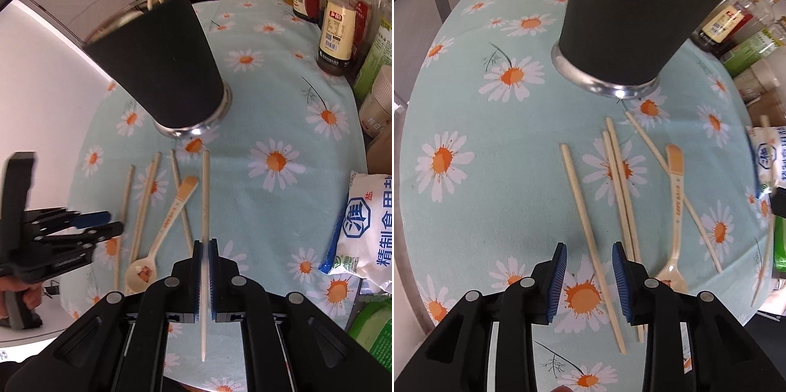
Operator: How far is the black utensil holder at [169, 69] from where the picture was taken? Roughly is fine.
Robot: Approximately 13 centimetres
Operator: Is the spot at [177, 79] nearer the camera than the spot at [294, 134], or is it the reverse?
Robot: The spot at [177, 79]
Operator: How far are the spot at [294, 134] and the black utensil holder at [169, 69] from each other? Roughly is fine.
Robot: Approximately 15 centimetres
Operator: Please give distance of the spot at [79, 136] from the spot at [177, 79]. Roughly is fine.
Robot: Approximately 150 centimetres
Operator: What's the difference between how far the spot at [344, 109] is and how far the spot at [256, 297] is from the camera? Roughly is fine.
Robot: Approximately 9 centimetres
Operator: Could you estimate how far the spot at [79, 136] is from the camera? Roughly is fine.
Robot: Approximately 125 centimetres
